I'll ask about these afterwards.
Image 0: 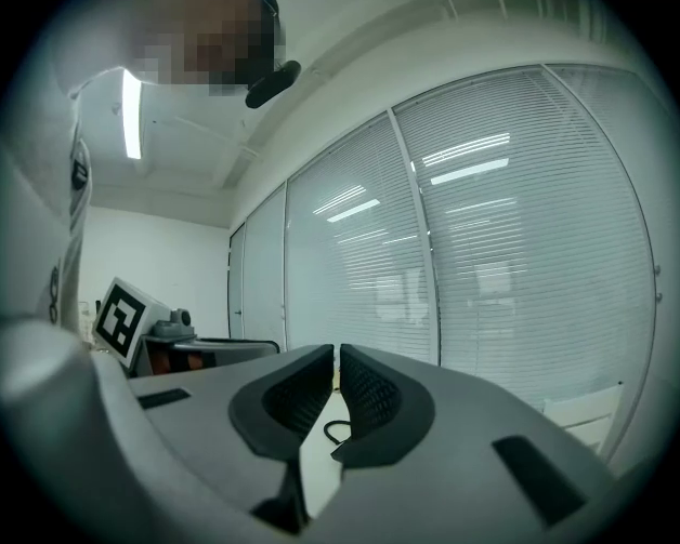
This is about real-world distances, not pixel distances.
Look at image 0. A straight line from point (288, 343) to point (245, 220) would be 6.4 feet long.
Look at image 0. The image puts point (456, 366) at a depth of 1.7 feet.
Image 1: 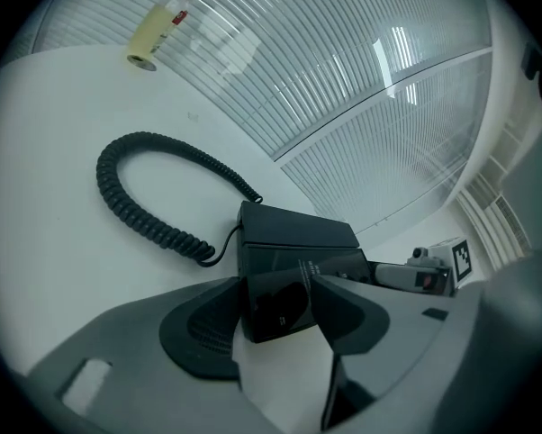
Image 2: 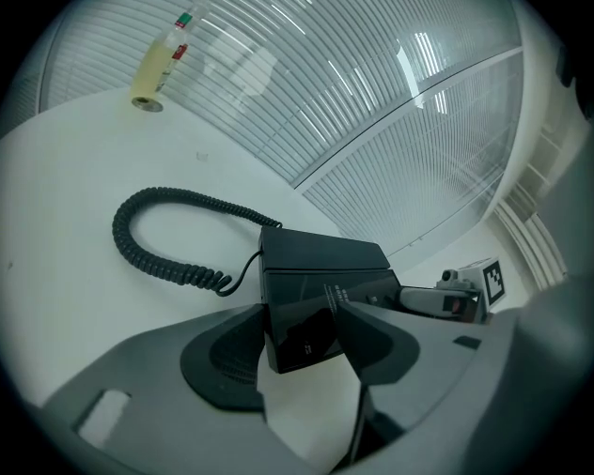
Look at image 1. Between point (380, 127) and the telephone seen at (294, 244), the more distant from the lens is point (380, 127).
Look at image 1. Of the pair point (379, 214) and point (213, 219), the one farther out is point (379, 214).
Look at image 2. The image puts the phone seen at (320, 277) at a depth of 0.4 feet.
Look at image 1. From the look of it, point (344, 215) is 2.8 feet from the camera.
